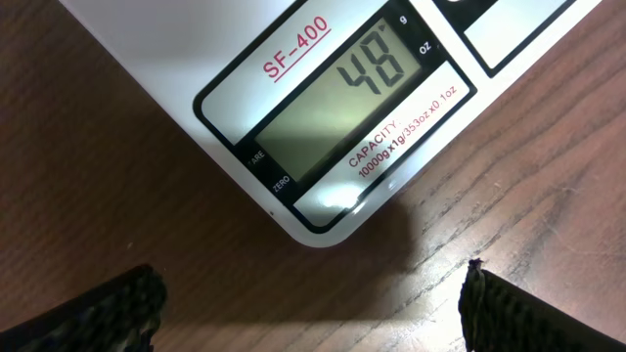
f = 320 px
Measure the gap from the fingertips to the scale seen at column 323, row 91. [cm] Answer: 6 cm
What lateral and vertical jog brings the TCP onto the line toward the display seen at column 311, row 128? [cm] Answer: left by 0 cm, up by 4 cm
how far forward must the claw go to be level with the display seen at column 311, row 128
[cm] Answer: 2 cm
